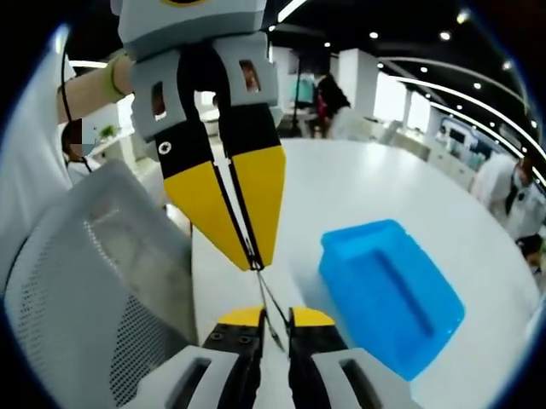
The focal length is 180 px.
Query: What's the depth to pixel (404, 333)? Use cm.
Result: Estimated at 13.3 cm.
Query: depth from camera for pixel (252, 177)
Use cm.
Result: I'd estimate 6.9 cm.
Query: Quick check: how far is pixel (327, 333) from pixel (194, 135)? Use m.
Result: Looks like 0.104 m.
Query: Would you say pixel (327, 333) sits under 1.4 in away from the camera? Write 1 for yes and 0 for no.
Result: 0
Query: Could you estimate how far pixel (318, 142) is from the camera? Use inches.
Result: I'd estimate 28.0 in.
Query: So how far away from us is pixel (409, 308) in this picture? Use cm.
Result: Pixel (409, 308) sits about 15.6 cm away.
